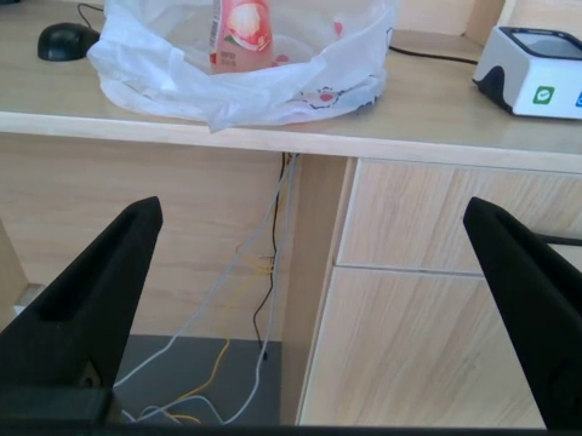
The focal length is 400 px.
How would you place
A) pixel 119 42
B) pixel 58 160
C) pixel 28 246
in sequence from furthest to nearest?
pixel 28 246, pixel 58 160, pixel 119 42

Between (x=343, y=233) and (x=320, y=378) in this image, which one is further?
(x=320, y=378)

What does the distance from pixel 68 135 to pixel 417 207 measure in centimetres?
33.3

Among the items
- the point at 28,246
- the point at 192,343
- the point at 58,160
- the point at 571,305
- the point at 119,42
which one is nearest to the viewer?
the point at 571,305

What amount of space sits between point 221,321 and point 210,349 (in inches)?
3.52

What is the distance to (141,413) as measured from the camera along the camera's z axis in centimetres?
103.8

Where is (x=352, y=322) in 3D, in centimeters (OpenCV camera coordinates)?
(7.6, 13.1, 49.6)

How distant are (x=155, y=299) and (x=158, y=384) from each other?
23.3 cm

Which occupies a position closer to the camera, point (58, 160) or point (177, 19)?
point (177, 19)

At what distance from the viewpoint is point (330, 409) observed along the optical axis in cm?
60.9

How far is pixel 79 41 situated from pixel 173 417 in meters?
0.94

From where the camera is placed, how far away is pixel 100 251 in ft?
0.33

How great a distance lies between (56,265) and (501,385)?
1.07m

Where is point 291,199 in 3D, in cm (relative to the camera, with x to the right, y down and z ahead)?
(0.0, -4.1, 88.4)

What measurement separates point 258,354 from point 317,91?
0.97 metres

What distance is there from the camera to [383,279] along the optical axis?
45.7 centimetres

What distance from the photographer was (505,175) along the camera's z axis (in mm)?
377

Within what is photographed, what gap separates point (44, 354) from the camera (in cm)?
7.0

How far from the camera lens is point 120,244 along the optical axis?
4.08 inches

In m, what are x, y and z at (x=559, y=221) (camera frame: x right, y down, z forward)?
(0.277, 0.003, 0.412)

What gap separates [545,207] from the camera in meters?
0.40

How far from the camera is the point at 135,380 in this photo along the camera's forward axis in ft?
3.55

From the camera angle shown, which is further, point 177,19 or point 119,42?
point 177,19
